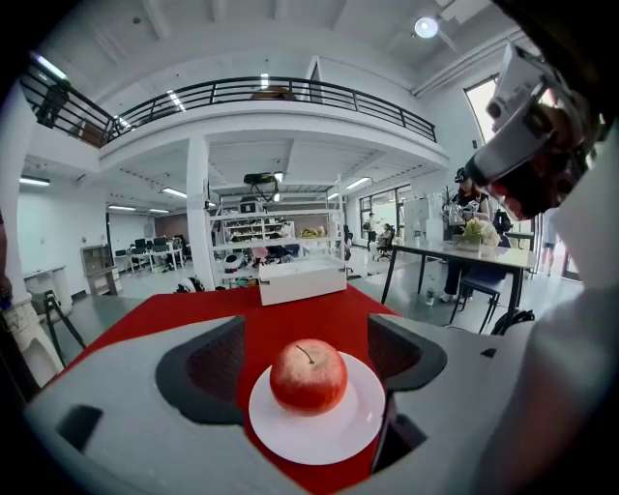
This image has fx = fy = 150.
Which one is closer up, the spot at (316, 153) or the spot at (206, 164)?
spot at (206, 164)
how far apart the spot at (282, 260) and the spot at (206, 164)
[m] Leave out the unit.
1.88
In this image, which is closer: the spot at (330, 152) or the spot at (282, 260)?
spot at (282, 260)
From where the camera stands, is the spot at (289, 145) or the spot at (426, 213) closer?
spot at (289, 145)
